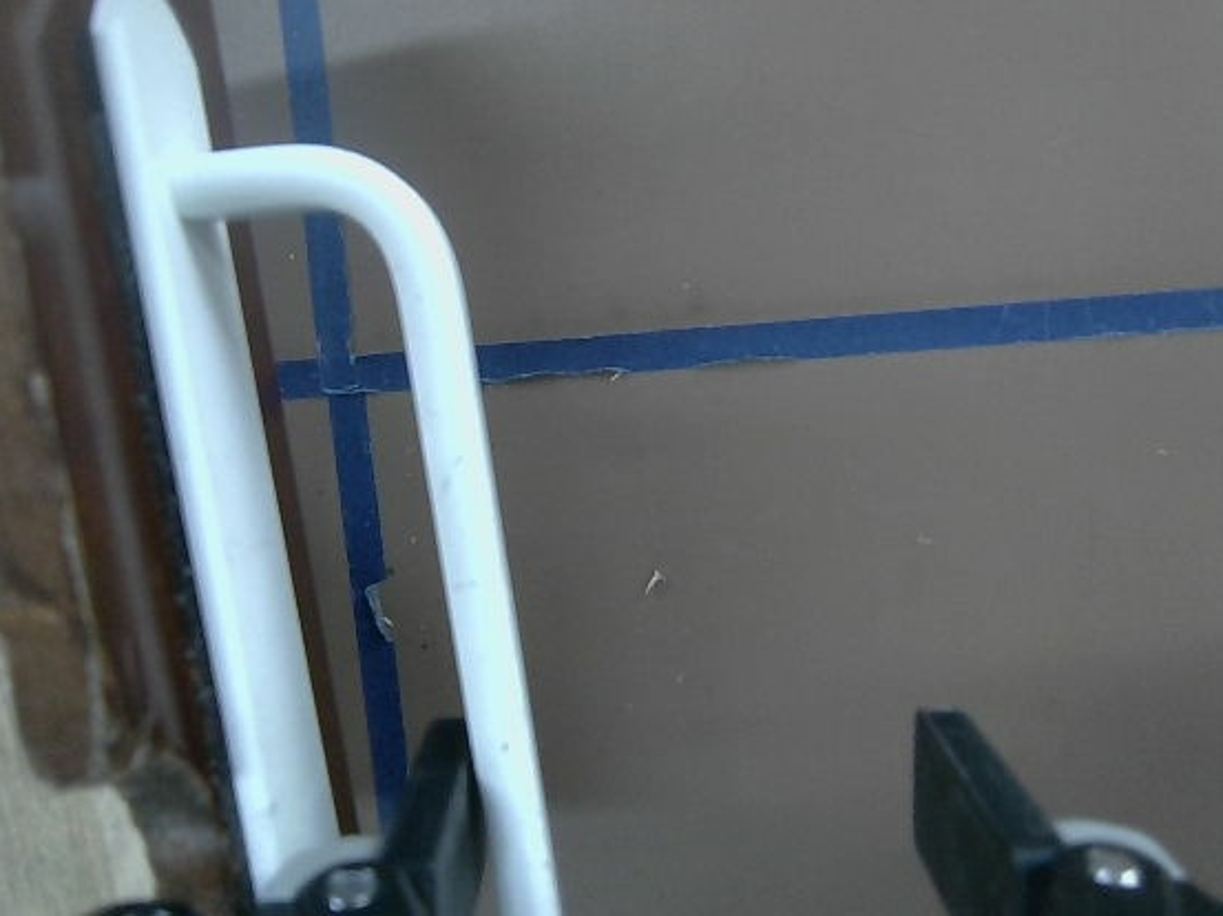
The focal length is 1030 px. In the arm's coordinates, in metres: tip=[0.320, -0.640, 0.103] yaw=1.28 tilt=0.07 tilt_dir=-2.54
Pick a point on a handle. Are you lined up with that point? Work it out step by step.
Handle: at (476, 560)
Spot straight below the gripper: (691, 592)
Offset right in the picture ≈ -0.027 m
Offset up in the picture ≈ 0.039 m
Picture right, in the arm's axes = (cos(yaw), sin(yaw)) = (cos(1.28), sin(1.28)) = (0.287, 0.958)
Picture up, in the arm's axes = (-sin(yaw), cos(yaw)) = (-0.958, 0.287)
Move = offset right × picture right + offset up × picture up = -0.027 × (0.287, 0.958) + 0.039 × (-0.958, 0.287) = (-0.045, -0.015) m
Target = tip + move = (0.320, -0.640) + (-0.045, -0.015) = (0.275, -0.655) m
Distance to move = √((-0.045)² + (-0.015)²) = 0.047 m
Lined up (within 0.02 m)? 0.047 ≥ 0.02, so no
